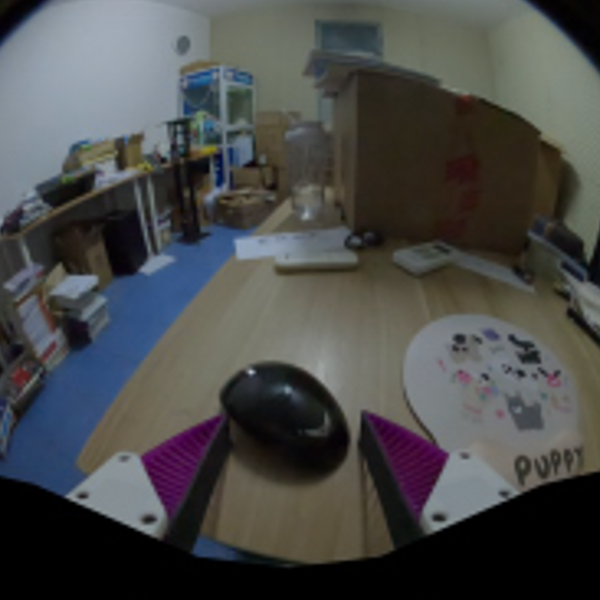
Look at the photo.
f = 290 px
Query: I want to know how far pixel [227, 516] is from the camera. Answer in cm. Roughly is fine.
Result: It's about 14cm away.
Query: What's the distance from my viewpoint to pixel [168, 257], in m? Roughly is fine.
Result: The depth is 2.21m.
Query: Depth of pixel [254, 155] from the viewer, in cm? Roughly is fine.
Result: Roughly 318cm from the viewpoint.
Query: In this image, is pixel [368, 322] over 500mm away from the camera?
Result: no
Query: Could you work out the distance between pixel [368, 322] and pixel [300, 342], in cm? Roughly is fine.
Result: My estimate is 8cm.
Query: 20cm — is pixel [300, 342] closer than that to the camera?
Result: no
